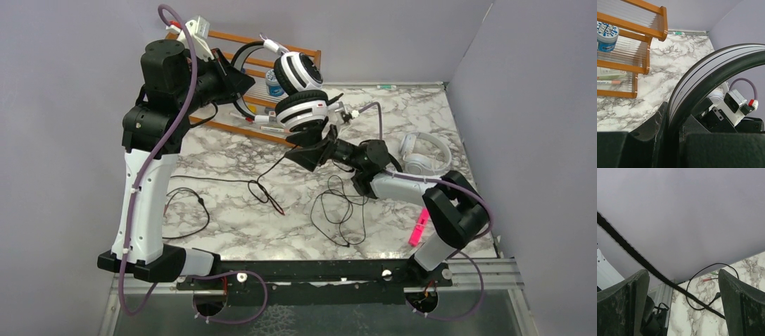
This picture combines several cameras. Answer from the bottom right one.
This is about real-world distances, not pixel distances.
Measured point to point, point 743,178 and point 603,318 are 64.3 cm apart.
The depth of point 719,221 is 63.7 cm.
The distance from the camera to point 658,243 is 69.4 cm.
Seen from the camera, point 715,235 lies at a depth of 66.5 cm.
